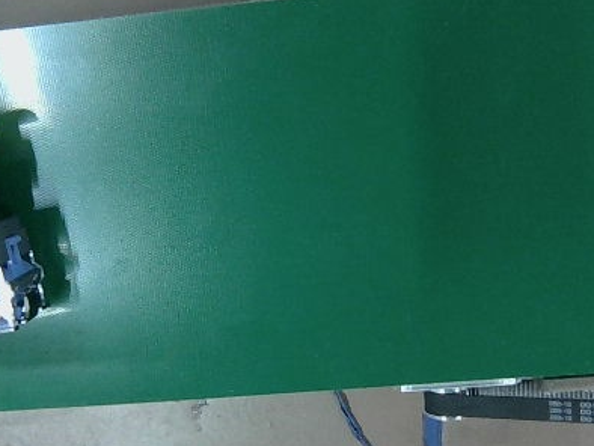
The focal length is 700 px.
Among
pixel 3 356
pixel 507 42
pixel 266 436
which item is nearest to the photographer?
pixel 507 42

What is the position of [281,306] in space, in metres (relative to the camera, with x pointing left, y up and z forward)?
(0.006, -0.033, 0.273)

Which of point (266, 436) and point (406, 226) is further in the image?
point (266, 436)

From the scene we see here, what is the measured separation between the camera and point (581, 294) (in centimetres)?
26.3

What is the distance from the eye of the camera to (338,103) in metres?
0.264

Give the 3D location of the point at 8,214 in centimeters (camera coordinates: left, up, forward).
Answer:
(11.2, 0.3, 27.4)

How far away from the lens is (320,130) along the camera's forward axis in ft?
0.871

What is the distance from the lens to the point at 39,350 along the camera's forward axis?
0.927 ft

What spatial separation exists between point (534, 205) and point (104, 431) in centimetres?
24.1

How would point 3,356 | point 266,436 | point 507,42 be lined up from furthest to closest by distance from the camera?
point 266,436 → point 3,356 → point 507,42

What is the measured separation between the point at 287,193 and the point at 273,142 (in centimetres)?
2.0

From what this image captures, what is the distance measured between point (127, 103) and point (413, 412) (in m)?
0.202

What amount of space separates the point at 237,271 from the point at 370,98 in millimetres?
83

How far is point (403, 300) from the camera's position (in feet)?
0.881

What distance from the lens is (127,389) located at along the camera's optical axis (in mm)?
279

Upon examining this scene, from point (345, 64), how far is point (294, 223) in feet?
0.204

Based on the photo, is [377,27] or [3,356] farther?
[3,356]

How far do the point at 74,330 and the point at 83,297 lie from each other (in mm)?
14

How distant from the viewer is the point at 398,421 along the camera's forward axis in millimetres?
348

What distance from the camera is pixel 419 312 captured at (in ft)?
0.880

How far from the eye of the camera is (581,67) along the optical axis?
10.08 inches

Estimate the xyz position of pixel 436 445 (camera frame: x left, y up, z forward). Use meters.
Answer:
(-0.070, -0.112, 0.347)
